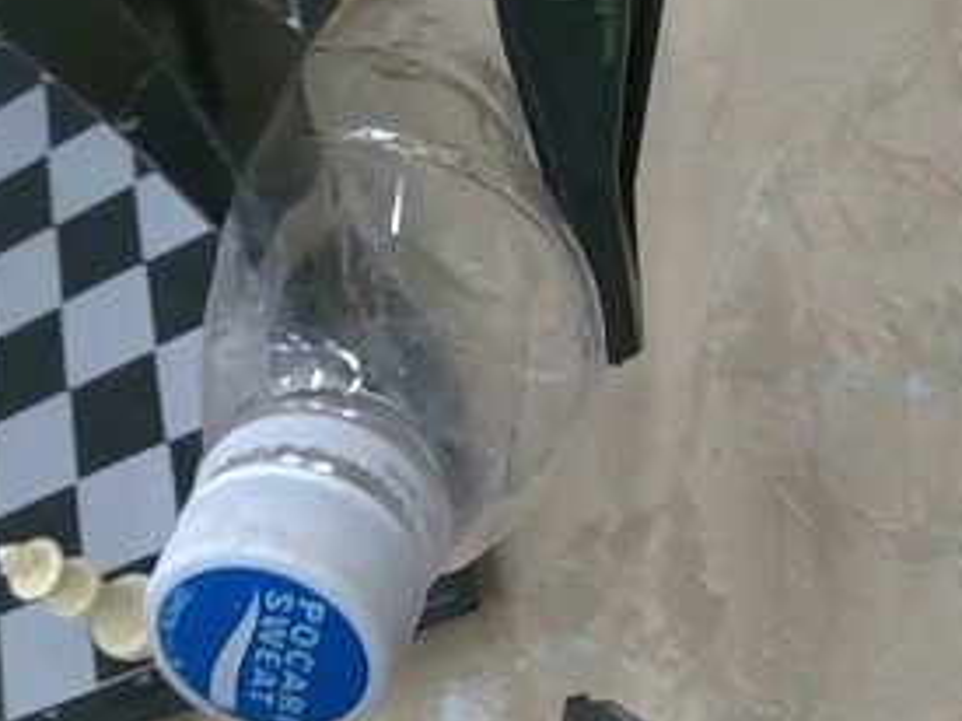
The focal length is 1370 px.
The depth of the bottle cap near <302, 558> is 143 mm.
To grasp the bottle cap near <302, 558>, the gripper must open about 28 mm.
